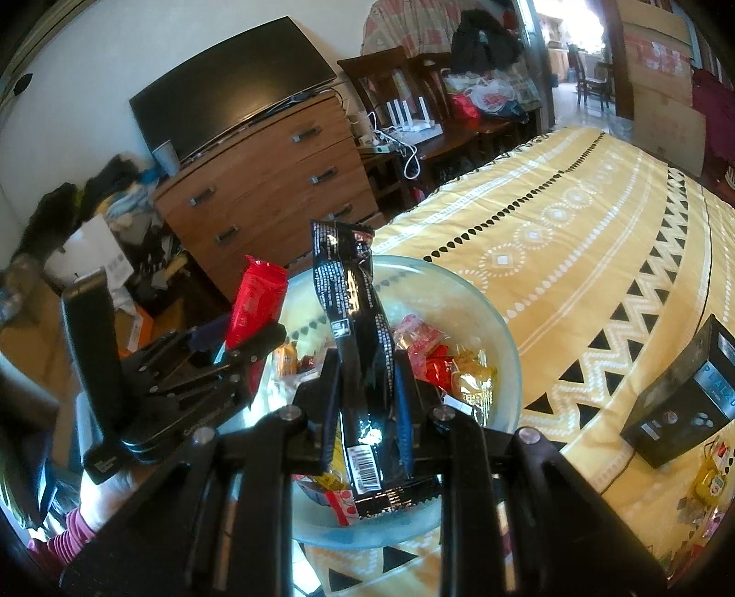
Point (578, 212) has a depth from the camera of 18.1 inches.
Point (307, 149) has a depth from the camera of 37.4 inches.
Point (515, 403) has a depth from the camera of 8.2 inches.
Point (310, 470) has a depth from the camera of 2.6 inches.
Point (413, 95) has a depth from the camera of 50.3 inches.
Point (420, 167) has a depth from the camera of 45.3 inches.
